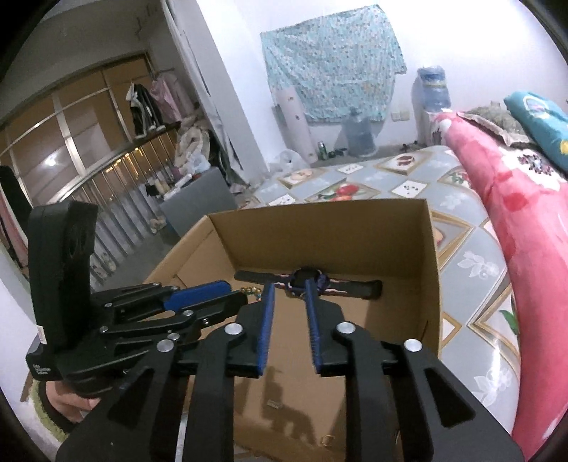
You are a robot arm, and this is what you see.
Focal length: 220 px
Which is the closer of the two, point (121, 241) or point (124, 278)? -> point (124, 278)
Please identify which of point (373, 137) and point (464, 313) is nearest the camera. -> point (464, 313)
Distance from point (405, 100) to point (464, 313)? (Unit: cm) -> 201 cm
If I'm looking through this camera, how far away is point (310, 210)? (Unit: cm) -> 24 cm
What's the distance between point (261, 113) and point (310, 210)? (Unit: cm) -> 192 cm
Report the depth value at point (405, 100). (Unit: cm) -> 148 cm
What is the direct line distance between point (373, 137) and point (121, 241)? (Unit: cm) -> 287 cm
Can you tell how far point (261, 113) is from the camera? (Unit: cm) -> 180 cm
